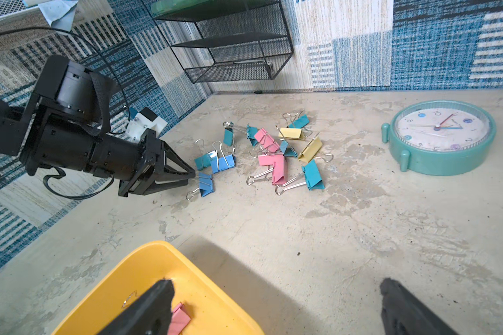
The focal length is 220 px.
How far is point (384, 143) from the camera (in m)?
0.381
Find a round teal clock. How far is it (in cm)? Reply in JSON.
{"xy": [439, 136], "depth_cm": 31.2}
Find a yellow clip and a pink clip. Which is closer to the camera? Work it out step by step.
Yellow clip: pixel (313, 147), depth: about 41.4 cm
Pink clip: pixel (181, 319), depth: about 26.1 cm
Depths: 26.1 < 41.4
Closer to the camera: pink clip
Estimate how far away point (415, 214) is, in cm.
27.9
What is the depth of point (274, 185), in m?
0.392
